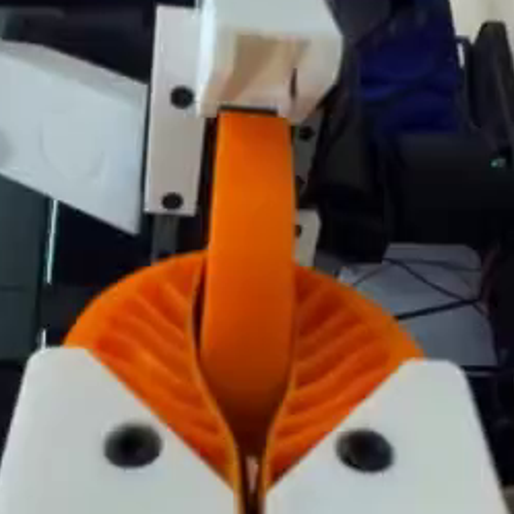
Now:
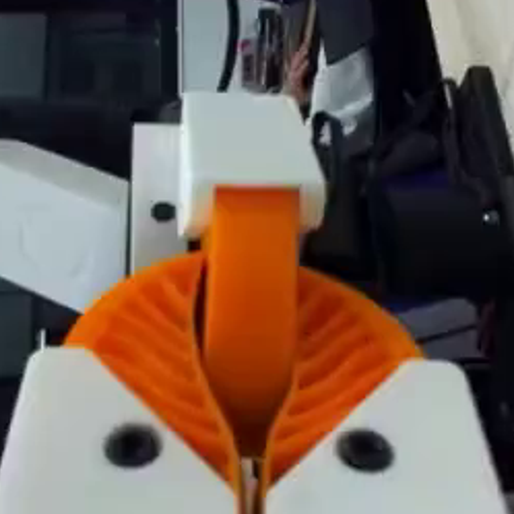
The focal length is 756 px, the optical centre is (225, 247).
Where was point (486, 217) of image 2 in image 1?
[493, 163]
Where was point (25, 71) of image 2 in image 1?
hidden
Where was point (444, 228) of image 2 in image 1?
[452, 170]
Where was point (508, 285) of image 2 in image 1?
[513, 230]
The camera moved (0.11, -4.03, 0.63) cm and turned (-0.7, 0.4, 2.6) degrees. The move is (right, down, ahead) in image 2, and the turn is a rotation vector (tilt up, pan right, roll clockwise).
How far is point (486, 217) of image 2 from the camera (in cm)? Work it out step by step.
In image 1: (493, 163)
Lens distortion: small
Corrected for the turn = (493, 163) rotated by (0.7, -0.4, -2.6) degrees = (483, 142)
Parallax in y = 142 - 217 = -75 px
Pixels from centre = 142 - 247 = -105 px
Depth = (focal length · move down - pixels from centre · move ahead) / parallax = (756 · (-4.03) - (-105) · 0.63) / (-75) = (-3046.68 - (-66.15)) / (-75) = -2980.53 / (-75) = 39.7 cm
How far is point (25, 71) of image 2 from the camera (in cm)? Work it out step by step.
In image 1: hidden, so can't triangulate
Depth ≈ 391.7 cm
